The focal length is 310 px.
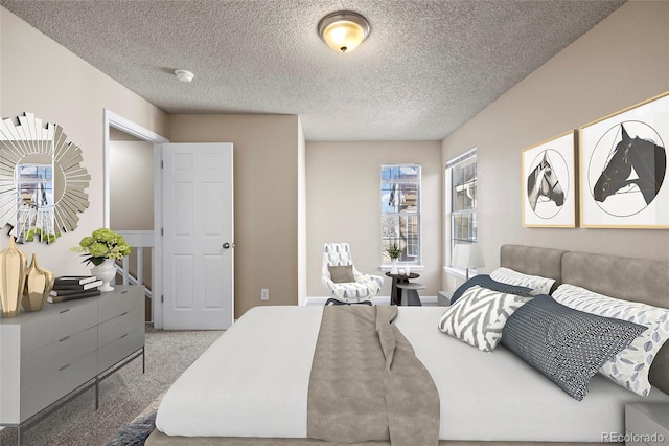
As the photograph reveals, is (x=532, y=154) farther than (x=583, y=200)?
Yes

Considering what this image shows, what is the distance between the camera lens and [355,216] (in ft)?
17.2

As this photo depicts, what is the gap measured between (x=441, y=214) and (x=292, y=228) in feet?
8.71

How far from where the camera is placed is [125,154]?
446 centimetres

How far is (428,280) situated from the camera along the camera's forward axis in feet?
17.2

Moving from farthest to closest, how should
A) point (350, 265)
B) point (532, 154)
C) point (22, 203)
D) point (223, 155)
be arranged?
point (350, 265)
point (223, 155)
point (532, 154)
point (22, 203)

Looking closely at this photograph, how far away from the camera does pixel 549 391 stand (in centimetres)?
132

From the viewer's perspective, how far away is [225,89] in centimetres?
320

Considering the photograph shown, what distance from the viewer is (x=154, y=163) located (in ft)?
12.5

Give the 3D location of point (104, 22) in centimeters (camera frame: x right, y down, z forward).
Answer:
(-156, -136, 213)

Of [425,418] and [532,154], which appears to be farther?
[532,154]

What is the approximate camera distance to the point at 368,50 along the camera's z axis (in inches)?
96.5

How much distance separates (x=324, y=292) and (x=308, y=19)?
4.00 m

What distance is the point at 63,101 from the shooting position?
7.97ft

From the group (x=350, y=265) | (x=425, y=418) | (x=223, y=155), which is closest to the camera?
(x=425, y=418)

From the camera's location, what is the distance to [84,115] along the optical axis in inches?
103

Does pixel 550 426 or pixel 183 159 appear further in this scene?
pixel 183 159

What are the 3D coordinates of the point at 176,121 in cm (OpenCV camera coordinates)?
(-201, -128, 400)

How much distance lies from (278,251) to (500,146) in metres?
2.82

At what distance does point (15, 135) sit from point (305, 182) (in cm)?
352

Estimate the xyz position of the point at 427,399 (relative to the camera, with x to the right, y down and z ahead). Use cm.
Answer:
(37, 71, 127)

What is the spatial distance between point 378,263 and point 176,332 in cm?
309

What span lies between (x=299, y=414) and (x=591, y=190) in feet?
7.54
